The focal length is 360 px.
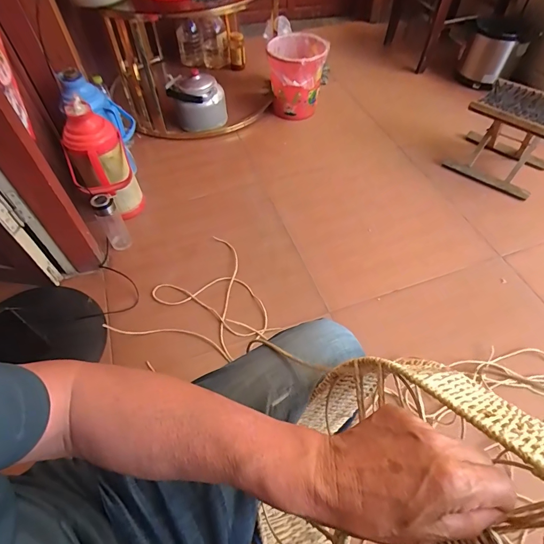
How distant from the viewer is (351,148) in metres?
1.385

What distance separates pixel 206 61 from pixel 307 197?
95.3 cm

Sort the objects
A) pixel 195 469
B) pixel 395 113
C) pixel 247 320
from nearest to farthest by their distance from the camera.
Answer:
1. pixel 195 469
2. pixel 247 320
3. pixel 395 113

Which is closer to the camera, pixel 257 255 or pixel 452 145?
pixel 257 255

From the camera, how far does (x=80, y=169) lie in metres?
1.032

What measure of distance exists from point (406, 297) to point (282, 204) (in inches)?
20.11

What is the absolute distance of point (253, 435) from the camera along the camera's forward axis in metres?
0.286

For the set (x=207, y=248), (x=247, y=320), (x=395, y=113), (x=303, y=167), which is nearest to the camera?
(x=247, y=320)

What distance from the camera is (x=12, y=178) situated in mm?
803

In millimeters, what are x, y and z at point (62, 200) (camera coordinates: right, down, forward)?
(-519, -177, 888)

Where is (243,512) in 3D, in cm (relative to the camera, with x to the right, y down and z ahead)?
(-3.1, 26.6, 39.6)

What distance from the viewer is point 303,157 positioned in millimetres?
1362

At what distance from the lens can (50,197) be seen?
2.839ft

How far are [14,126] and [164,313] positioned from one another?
1.797 feet

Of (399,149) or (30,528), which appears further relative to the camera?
(399,149)

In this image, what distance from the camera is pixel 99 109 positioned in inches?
43.16

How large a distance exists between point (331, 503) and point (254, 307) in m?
0.782

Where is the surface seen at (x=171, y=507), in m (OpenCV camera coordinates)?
(-0.107, 0.251, 0.382)

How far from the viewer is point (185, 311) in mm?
1013

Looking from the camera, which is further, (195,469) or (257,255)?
(257,255)

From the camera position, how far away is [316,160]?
1.346 meters

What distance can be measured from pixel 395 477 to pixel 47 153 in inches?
47.78

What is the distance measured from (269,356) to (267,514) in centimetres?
20.7
